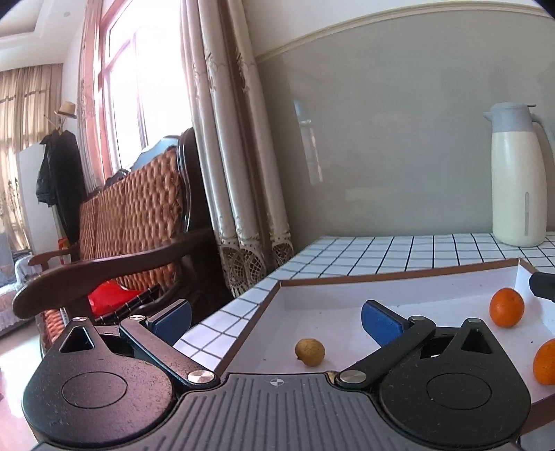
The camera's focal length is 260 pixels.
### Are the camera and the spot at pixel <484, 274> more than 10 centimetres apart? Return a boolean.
True

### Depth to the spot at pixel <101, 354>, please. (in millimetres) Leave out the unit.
61

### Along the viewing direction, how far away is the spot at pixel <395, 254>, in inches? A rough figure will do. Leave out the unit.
18

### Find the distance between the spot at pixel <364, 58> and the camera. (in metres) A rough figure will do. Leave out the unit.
0.50

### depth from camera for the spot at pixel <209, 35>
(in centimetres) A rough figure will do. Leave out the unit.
54

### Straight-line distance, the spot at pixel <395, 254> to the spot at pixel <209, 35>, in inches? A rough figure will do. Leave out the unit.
29

